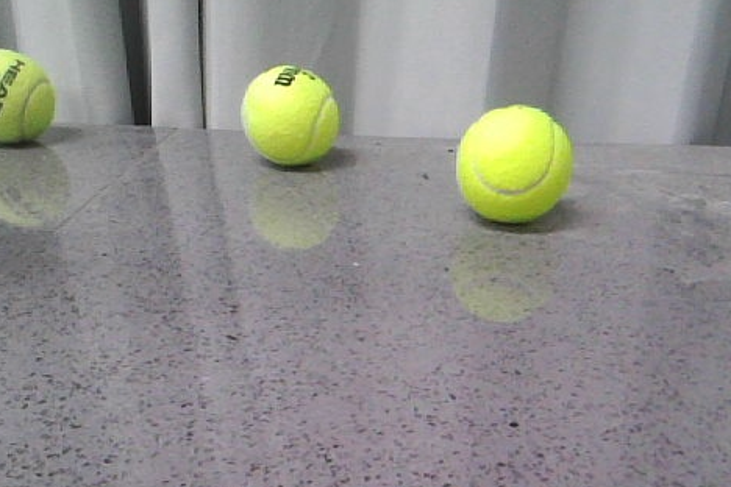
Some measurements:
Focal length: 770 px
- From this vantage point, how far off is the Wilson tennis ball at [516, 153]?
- about 422 millimetres
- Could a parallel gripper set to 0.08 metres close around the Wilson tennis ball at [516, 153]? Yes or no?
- yes
